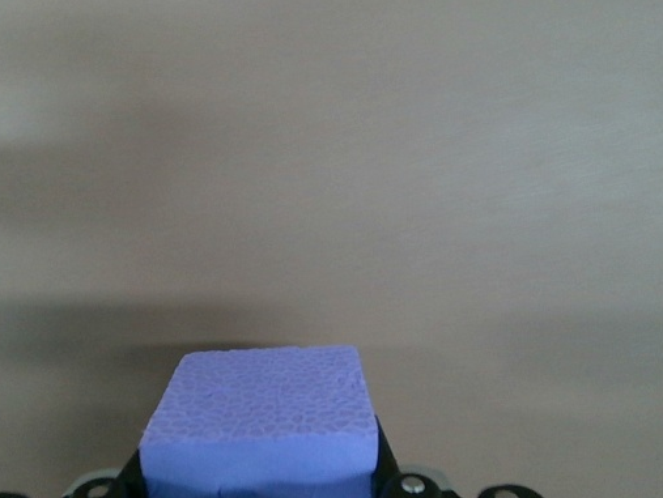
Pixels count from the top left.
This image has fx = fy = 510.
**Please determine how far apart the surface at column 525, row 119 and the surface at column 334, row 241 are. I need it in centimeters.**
10.8 centimeters

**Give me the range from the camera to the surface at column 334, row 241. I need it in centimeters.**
24.6 centimeters

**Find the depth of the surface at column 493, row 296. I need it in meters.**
0.246 meters

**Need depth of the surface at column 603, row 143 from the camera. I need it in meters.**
0.245 meters

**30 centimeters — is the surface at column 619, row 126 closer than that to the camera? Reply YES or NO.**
YES

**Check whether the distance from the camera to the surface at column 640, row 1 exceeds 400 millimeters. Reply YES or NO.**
NO

